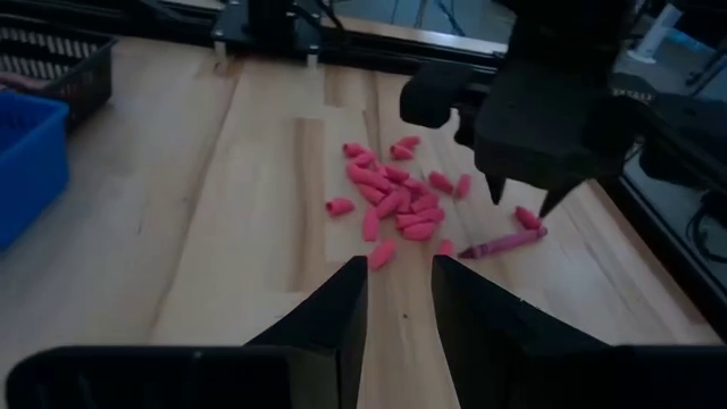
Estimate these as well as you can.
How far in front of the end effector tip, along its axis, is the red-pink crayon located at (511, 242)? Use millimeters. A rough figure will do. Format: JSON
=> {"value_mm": 174}
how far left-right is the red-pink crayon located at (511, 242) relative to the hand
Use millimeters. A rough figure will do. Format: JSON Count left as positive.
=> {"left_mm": -106}
